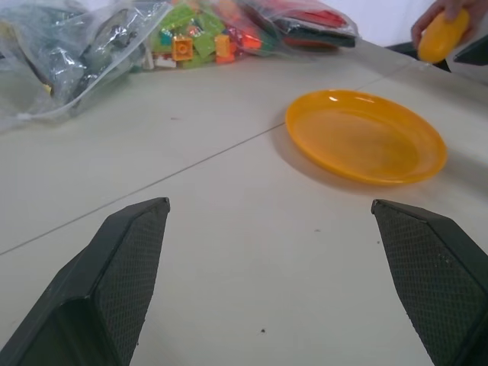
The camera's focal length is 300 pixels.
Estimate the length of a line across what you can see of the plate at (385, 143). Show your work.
Physical size ≈ 19.1 cm
Edges: (285, 115), (446, 161)
Size in pixels = √((446 - 285)² + (161 - 115)²) = 167 px
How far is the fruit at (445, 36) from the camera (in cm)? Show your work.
Physical size ≈ 6.0 cm
Edges: (430, 23), (456, 46)
Size in pixels = √((456 - 430)² + (46 - 23)²) = 35 px
Depth = focal length · physical size / size in pixels = 300 · 6.0 / 35 = 51.4 cm
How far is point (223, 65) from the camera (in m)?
0.535
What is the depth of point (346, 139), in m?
0.380
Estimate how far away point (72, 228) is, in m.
0.258
